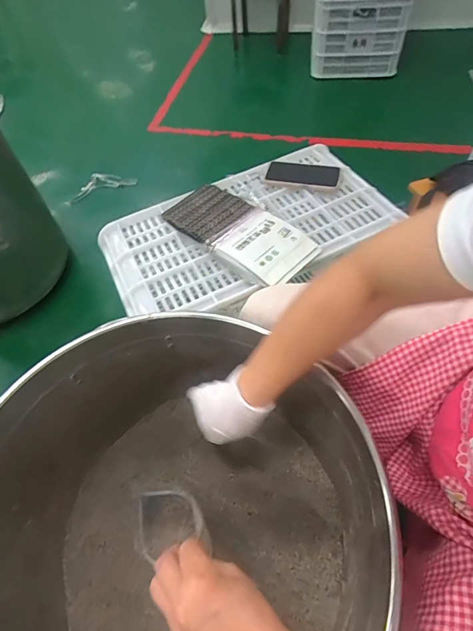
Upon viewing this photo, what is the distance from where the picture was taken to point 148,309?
686 millimetres

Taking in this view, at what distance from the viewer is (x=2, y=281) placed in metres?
1.124

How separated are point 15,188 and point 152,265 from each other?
2.192ft

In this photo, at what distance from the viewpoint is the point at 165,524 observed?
1.466 ft

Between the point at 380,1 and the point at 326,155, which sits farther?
the point at 380,1

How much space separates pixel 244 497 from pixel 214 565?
0.373 metres

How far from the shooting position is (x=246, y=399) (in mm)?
431

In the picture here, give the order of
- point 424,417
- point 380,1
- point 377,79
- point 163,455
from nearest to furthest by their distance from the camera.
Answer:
1. point 424,417
2. point 163,455
3. point 380,1
4. point 377,79

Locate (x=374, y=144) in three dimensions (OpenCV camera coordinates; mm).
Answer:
(570, -704, 1536)

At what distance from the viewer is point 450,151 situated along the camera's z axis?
150.7 cm

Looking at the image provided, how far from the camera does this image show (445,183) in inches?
29.25

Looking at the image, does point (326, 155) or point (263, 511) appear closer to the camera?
point (263, 511)

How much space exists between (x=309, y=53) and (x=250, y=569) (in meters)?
2.316

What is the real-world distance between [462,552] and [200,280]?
544 mm

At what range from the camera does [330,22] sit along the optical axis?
71.75 inches

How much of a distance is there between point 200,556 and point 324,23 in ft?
7.447

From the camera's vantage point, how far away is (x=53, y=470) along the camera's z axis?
652mm

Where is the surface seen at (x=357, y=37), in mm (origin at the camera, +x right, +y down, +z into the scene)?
(604, -1386, 1862)

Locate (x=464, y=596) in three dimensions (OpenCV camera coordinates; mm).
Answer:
(221, 273, 362)

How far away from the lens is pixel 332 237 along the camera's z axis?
29.68 inches

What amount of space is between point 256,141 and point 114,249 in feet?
3.908

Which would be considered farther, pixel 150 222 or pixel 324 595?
pixel 150 222

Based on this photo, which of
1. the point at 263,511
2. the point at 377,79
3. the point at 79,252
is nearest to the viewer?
the point at 263,511
